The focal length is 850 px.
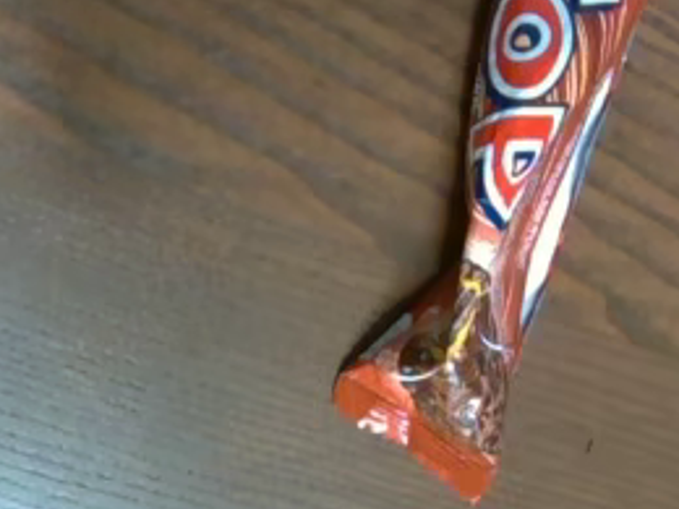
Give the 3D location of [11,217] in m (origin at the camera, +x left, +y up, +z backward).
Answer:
(0.089, 0.010, -0.223)

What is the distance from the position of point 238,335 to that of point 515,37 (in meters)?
0.11

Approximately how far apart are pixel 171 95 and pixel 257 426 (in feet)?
0.33

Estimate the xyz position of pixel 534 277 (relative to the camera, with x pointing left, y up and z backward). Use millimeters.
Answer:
(-55, -7, -252)

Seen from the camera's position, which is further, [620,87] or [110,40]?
[620,87]

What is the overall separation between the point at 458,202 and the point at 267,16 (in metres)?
0.08

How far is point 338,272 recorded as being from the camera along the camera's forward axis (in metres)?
0.25

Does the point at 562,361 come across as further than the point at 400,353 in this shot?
Yes

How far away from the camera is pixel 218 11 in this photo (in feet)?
0.76

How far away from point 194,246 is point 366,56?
0.238 feet

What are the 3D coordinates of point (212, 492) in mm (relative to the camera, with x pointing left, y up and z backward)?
(39, -72, -251)

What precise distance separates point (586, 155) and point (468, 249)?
5.0cm

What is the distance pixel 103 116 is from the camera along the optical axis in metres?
0.23

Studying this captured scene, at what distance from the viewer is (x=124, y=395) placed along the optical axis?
239mm

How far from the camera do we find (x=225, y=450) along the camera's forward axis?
250mm

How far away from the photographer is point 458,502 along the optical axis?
0.904ft

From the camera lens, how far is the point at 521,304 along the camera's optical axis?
250mm

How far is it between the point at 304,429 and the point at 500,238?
0.08m

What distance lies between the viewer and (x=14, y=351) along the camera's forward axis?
228 millimetres

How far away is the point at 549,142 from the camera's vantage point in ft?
0.76

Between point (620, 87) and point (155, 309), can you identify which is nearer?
point (155, 309)
